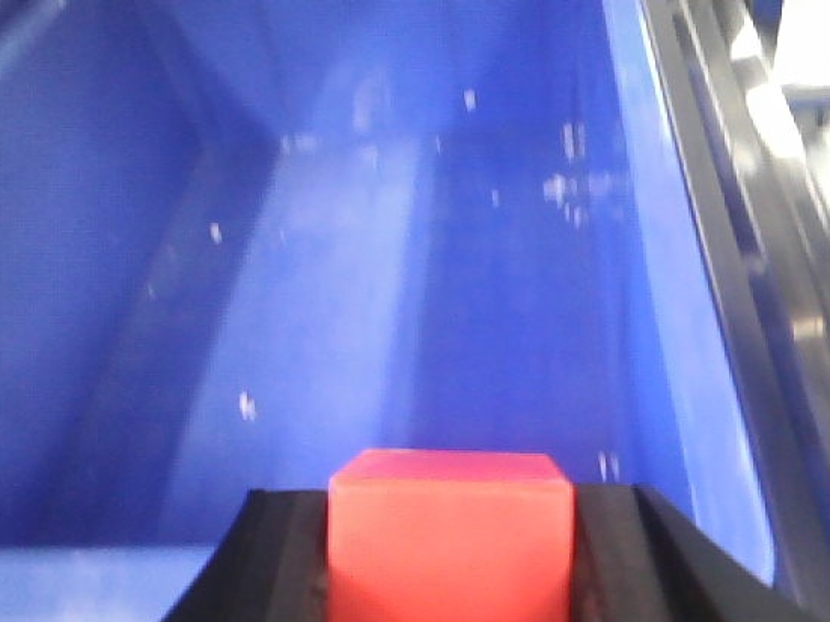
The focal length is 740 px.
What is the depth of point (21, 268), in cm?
40.5
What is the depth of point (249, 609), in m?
0.083
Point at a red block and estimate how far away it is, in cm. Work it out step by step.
Position in the image: (449, 542)
Endpoints: (329, 586), (568, 589)
Size in the image = sqrt((568 - 329)**2 + (589 - 586)**2) = 239 px
Real size ~ 3.2 cm
Distance = focal length * real size / size in the image = 740 * 3.2 / 239 = 9.9 cm
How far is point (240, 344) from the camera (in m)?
0.478
